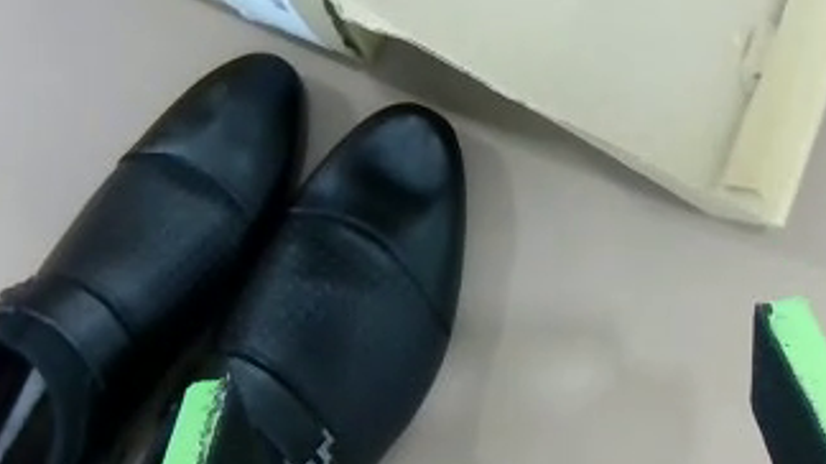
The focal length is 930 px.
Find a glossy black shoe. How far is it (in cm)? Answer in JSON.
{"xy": [85, 340], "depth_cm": 35.1}
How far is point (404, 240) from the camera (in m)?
0.393
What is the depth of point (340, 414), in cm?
35.8
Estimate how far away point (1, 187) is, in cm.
47.5
